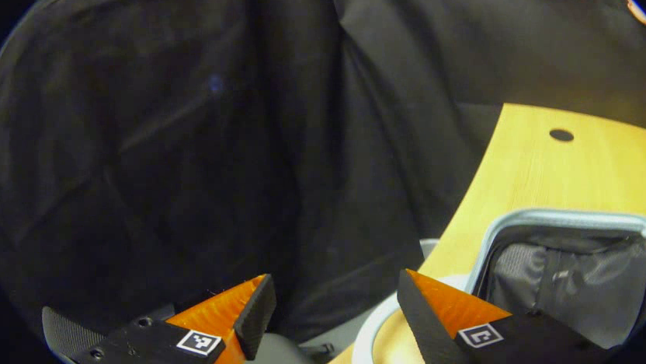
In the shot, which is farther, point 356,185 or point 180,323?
point 356,185

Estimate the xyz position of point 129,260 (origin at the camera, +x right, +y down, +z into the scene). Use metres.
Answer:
(-0.483, 0.226, 0.448)

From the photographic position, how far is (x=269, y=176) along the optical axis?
63.7 centimetres

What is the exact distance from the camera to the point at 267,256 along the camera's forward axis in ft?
2.140

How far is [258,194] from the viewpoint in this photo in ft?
2.062

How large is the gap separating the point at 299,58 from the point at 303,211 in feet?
1.500

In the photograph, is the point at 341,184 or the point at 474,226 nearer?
the point at 474,226

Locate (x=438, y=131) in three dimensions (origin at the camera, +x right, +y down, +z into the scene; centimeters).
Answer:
(25.5, -12.7, 49.7)

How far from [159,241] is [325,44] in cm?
66.5

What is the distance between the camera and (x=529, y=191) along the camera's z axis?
0.201 m

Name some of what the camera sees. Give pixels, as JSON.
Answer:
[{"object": "wooden tabletop", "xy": [581, 171]}, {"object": "pale loop handle", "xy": [365, 348]}]

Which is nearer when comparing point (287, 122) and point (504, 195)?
point (504, 195)

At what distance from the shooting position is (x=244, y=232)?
0.622 meters

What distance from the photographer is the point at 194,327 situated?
7.2 centimetres

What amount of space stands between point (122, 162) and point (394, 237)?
30.61 inches

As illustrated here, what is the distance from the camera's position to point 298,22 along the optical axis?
18.30 inches

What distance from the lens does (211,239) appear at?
1.901 feet

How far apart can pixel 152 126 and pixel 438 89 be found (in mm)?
617
